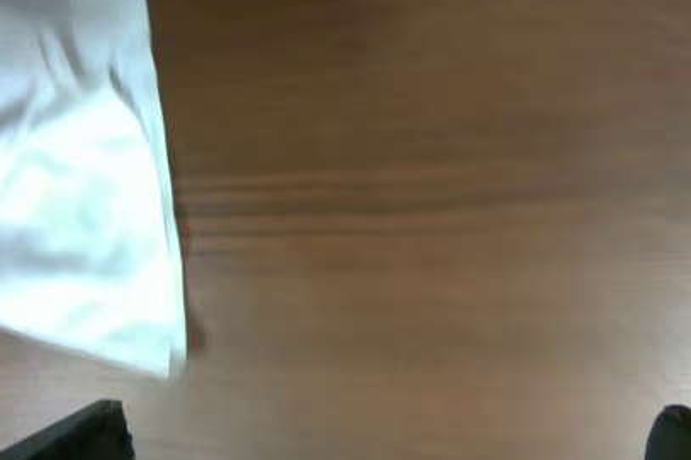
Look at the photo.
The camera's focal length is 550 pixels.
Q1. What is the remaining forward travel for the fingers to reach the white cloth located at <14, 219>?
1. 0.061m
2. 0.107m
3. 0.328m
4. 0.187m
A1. 4.

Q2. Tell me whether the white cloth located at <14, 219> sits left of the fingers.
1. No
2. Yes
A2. 2.

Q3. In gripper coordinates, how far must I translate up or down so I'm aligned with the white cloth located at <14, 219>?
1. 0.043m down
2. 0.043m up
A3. 1.

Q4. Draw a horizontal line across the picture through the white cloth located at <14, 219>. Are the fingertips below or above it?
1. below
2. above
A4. 1.

